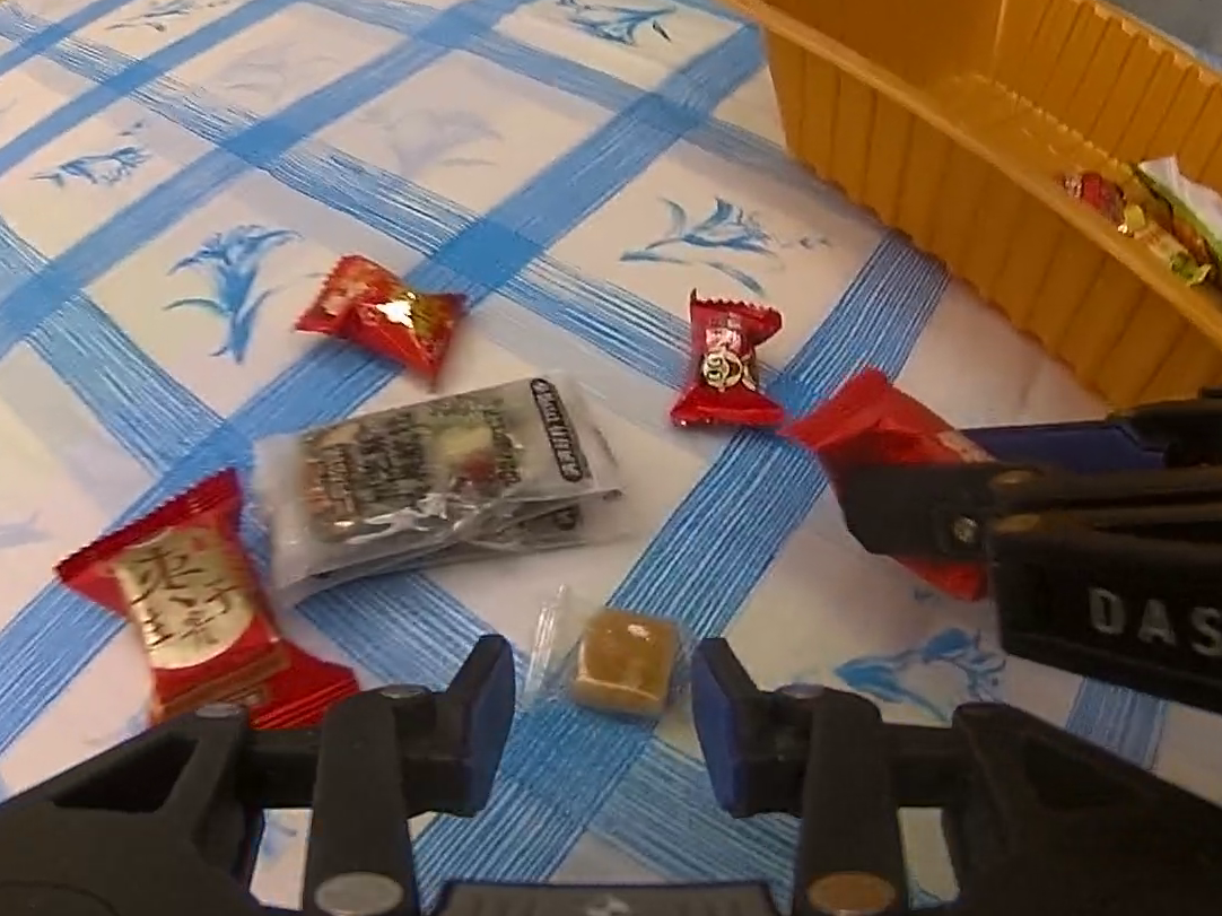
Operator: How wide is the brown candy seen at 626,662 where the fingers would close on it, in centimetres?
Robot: 2 cm
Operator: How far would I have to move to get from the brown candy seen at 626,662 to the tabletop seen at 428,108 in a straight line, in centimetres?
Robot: 25 cm
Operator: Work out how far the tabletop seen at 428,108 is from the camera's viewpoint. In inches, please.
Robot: 13 in
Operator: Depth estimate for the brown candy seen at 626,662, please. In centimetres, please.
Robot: 18 cm
